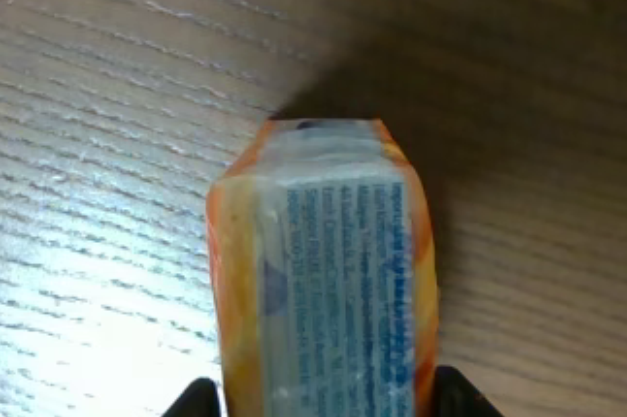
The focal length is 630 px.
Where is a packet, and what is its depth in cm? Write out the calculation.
Pixel: (315, 202)
Endpoints: (219, 340), (436, 329)
Apparent span = √((436 − 219)² + (340 − 329)²) = 217 px
True span ≈ 2.9 cm
Depth = focal length × true span / apparent span = 630 × 2.9 / 217 = 8.4 cm
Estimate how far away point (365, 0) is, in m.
0.12
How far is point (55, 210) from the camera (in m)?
0.13
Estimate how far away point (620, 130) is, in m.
0.13
